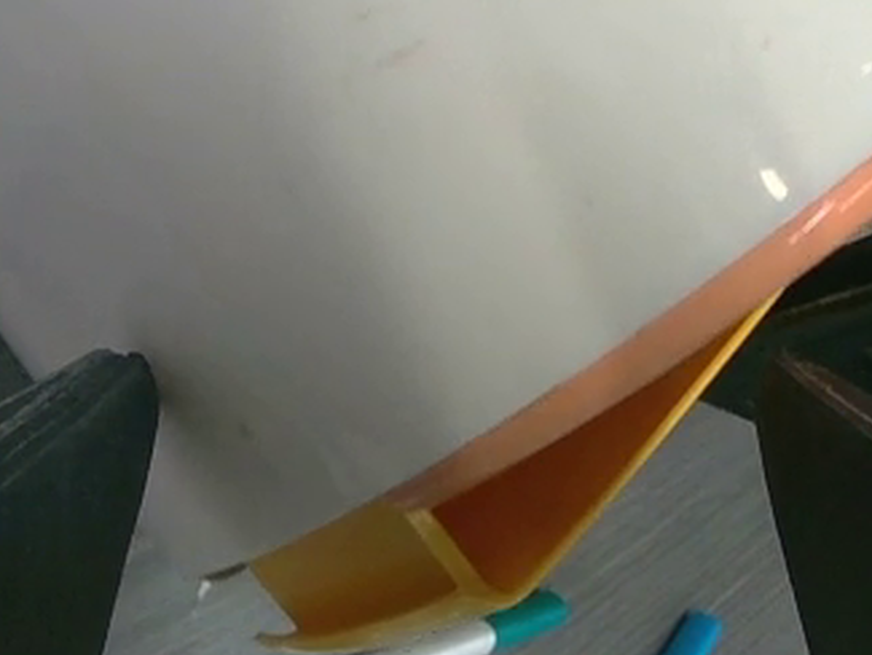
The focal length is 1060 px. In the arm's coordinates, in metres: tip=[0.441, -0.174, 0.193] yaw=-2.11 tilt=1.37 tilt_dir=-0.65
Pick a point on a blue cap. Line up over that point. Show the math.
Blue cap: at (685, 653)
Going straight down, the gripper lands at: (454, 379)
Offset right in the image: about 0.191 m
Offset up in the image: about -0.013 m
Image right, in the arm's axes = (cos(yaw), sin(yaw)) = (cos(-2.11), sin(-2.11)) = (-0.513, -0.858)
Image up, in the arm's axes = (-sin(yaw), cos(yaw)) = (0.858, -0.513)
Move = offset right * image right + offset up * image up = 0.191 * (-0.513, -0.858) + (-0.013) * (0.858, -0.513) = (-0.109, -0.157) m
New position = tip + move = (0.441, -0.174) + (-0.109, -0.157) = (0.332, -0.331) m
Length of the move = sqrt((-0.109)^2 + (-0.157)^2) = 0.191 m
Lined up to begin with (within 0.02 m)? 0.191 >= 0.02, so no
